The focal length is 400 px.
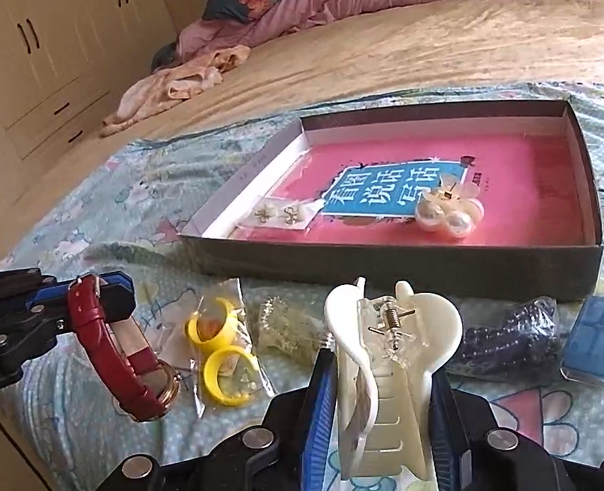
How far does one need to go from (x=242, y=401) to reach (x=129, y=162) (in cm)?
62.7

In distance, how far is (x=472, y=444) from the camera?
0.071 meters

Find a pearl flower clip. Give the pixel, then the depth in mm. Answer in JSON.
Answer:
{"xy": [452, 214], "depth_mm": 251}

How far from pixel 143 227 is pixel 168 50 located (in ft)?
4.346

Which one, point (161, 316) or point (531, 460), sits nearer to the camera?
point (531, 460)

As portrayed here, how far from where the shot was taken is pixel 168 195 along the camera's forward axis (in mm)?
513

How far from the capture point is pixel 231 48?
1256 mm

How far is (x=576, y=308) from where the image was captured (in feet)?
0.619

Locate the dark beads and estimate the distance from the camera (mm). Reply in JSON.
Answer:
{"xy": [504, 338], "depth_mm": 175}

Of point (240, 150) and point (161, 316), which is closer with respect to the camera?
point (161, 316)

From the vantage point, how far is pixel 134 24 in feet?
7.850

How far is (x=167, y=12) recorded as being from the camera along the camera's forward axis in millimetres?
2625

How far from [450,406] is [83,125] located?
269.9cm

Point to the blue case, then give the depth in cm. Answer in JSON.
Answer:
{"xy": [602, 335], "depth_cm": 14.9}

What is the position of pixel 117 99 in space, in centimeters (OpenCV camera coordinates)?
(-129.9, -98.7, 241.8)

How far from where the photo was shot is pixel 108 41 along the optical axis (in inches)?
88.18

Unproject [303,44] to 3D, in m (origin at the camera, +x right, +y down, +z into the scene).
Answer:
(-0.018, -0.630, 1.153)

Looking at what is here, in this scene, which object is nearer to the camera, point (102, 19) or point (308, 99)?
point (308, 99)

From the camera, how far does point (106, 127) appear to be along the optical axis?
1185mm

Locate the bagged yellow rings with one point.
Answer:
(223, 351)

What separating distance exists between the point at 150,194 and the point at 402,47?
583mm

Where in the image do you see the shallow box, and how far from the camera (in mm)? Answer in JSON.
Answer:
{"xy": [396, 269], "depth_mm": 233}
